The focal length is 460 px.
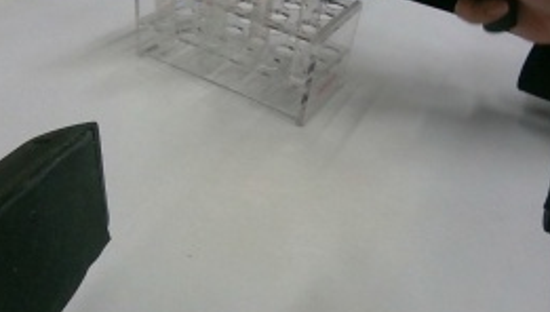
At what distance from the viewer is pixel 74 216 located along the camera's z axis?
79mm

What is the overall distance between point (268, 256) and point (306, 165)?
78mm

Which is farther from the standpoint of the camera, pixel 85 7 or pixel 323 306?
pixel 85 7

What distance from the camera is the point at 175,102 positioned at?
13.07 inches

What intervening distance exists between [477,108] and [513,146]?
0.161 feet

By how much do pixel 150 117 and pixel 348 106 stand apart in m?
0.152

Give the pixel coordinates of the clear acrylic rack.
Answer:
(258, 72)

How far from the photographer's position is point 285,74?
0.315 metres

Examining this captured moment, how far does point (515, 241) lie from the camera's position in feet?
0.910

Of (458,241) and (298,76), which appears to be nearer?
(458,241)

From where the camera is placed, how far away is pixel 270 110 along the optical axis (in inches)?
13.44

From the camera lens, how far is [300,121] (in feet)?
1.080

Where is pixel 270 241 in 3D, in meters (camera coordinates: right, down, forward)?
(-0.002, 0.046, 0.252)

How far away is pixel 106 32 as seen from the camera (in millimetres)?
391

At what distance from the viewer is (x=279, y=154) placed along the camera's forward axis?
1.001 ft

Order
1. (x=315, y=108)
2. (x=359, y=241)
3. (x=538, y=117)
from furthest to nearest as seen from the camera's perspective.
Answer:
(x=538, y=117) → (x=315, y=108) → (x=359, y=241)

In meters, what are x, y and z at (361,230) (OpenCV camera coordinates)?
(0.050, 0.043, 0.266)

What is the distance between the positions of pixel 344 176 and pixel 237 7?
0.444ft
